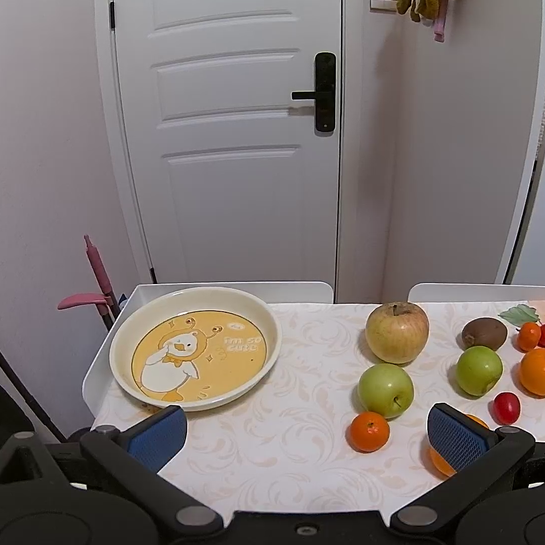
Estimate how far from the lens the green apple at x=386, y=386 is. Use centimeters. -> The depth is 34.6 cm.
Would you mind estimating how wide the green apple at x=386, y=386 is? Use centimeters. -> My estimate is 5.6 cm.
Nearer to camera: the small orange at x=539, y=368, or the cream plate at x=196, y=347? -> Should be the small orange.
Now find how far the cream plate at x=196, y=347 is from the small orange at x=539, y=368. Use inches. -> About 16.1 in, straight-line.
